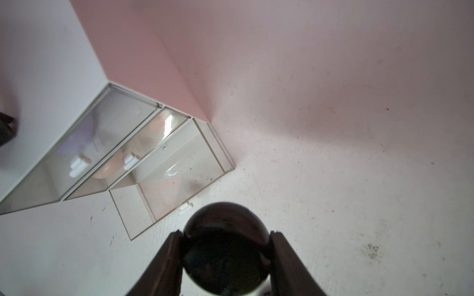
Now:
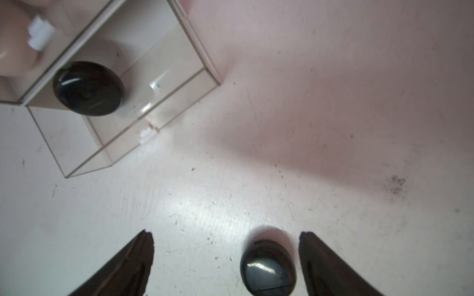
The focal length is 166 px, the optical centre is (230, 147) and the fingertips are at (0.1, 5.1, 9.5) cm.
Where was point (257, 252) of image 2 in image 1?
out of view
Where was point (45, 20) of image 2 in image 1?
[134, 156]
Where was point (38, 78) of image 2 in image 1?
[119, 176]
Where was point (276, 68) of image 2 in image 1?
[273, 160]
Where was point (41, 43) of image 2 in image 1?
[129, 167]
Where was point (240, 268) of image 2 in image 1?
out of view
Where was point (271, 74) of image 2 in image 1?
[270, 164]
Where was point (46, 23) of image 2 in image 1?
[134, 158]
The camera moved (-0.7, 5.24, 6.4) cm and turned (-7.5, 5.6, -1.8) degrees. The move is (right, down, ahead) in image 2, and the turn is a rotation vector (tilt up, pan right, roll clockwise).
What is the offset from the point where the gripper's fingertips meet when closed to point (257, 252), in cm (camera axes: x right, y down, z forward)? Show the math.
Match in image 1: out of view, so can't triangulate
Depth ≈ 14.6 cm
Right of the camera ≈ 2.4 cm
Down from the camera ≈ 8.6 cm
From the fingertips = (right, down, depth) − fingertips = (2.4, 8.6, 14.6) − (0.1, 5.1, 9.5) = (2.3, 3.5, 5.1) cm
Is that point where the fingertips would close? no
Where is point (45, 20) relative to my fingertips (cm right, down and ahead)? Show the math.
Match in image 1: (134, 156)
Lens distortion: small, but non-square pixels can throw off triangulation
Depth ≈ 9.7 cm
Right of the camera ≈ -10.8 cm
Down from the camera ≈ -7.0 cm
From the fingertips = (right, down, depth) − fingertips = (-10.8, -7.0, 9.7) − (0.1, 5.1, 9.5) = (-10.9, -12.1, 0.2) cm
Is that point where the fingertips would close? no
